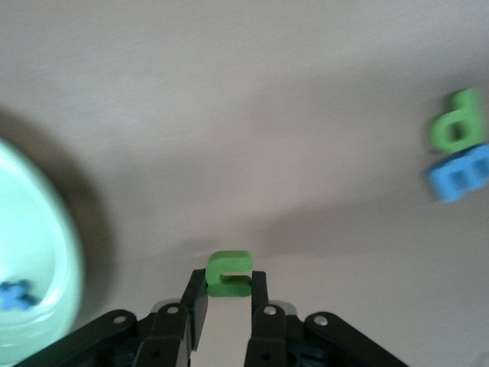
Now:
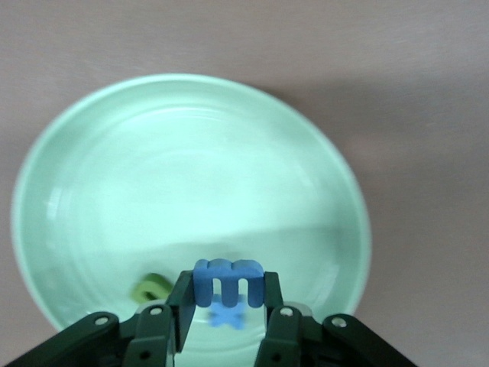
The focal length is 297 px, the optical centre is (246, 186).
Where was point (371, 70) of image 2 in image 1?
[41, 68]
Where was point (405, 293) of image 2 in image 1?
[158, 264]
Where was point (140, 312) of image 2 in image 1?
on the gripper
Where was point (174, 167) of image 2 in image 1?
out of view
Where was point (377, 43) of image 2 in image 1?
[35, 43]
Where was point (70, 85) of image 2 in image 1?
out of view
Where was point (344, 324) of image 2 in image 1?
on the gripper
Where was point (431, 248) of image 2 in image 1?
[161, 219]
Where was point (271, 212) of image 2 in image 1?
[8, 204]
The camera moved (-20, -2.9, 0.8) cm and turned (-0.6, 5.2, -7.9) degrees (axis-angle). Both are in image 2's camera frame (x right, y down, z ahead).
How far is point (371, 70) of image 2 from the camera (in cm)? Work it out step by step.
In image 1: (41, 68)
Lens distortion: small
Without the rotation = (41, 68) rotated by (0.6, -5.2, 7.9) degrees = (18, 25)
Disparity in x = 18 - 371 = -353 px
Pixels from centre = 18 - 246 = -228 px
Depth = (focal length * move right - pixels from centre * move ahead) / disparity = (297 * (-20) - (-228) * 0.8) / (-353) = (-5940 - (-182.4)) / (-353) = -5757.6 / (-353) = 16.3 cm
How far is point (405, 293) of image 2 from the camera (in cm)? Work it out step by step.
In image 1: (158, 264)
Lens distortion: small
Without the rotation = (158, 264) rotated by (0.6, -5.2, 7.9) degrees = (118, 248)
Disparity in x = 118 - 405 = -287 px
Pixels from centre = 118 - 246 = -128 px
Depth = (focal length * move right - pixels from centre * move ahead) / disparity = (297 * (-20) - (-128) * 0.8) / (-287) = (-5940 - (-102.4)) / (-287) = -5837.6 / (-287) = 20.3 cm
